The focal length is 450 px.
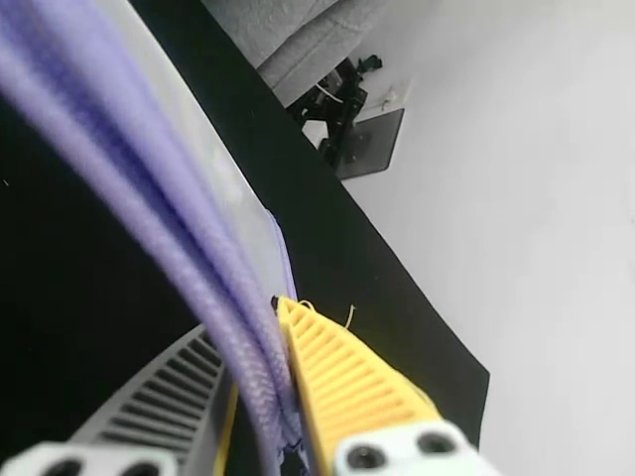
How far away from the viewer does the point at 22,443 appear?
260mm

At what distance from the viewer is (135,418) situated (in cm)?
7.9

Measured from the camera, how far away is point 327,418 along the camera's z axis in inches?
3.31

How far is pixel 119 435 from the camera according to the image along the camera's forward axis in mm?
76

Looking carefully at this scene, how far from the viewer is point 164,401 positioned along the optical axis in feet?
0.277

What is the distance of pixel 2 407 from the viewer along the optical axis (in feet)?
0.847

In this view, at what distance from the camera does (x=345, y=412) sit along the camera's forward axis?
0.085m

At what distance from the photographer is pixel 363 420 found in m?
0.082
